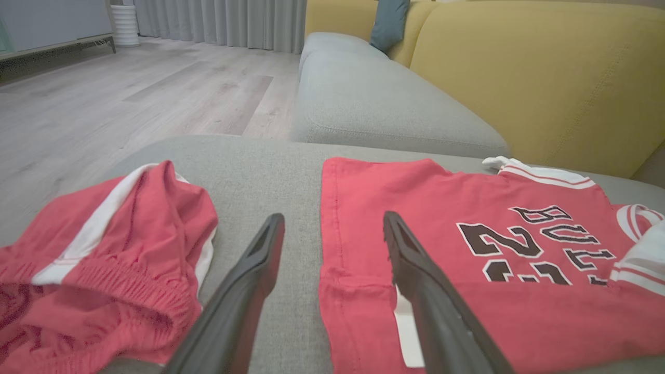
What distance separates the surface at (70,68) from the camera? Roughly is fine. ~1727 millimetres
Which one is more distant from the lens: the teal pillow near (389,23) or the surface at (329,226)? The teal pillow near (389,23)
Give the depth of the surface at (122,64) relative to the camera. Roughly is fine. ~1950 millimetres
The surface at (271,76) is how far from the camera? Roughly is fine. ~2208 millimetres
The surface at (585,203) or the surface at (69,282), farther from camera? The surface at (585,203)
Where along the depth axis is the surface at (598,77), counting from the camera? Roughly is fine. ~499 millimetres
